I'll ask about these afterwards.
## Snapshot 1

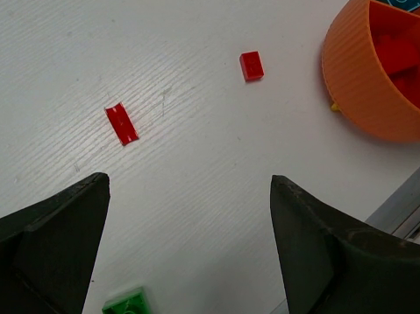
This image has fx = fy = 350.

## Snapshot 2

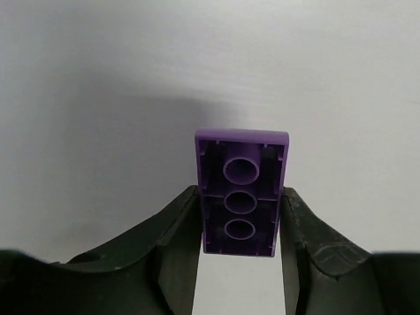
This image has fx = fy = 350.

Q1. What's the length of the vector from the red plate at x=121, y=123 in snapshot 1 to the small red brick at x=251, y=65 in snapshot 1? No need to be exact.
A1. Around 13 centimeters.

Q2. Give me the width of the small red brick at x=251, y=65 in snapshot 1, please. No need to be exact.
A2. Around 2 centimeters.

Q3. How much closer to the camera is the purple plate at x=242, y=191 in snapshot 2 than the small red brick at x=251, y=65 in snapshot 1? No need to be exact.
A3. 19 centimeters.

